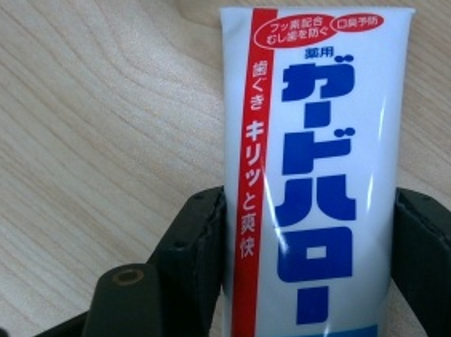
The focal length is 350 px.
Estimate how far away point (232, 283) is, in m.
0.076
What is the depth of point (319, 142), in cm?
8.0
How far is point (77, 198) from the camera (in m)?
0.115
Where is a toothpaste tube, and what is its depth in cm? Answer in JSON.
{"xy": [314, 59], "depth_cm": 9.3}
